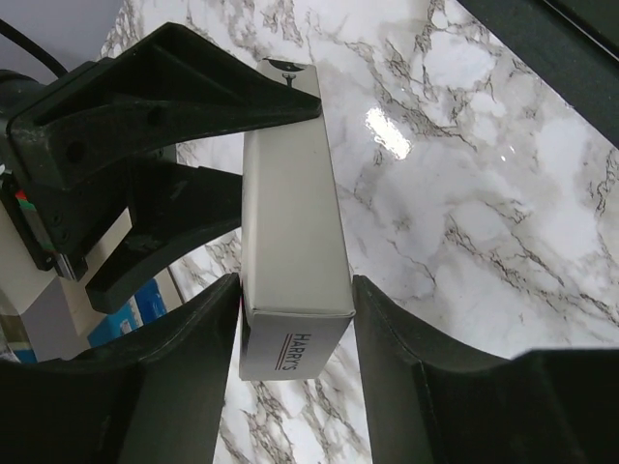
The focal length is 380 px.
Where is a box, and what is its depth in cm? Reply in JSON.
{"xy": [297, 294], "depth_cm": 11.8}
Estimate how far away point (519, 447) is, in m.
0.036
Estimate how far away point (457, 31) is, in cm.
29.0
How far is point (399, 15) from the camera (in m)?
0.317
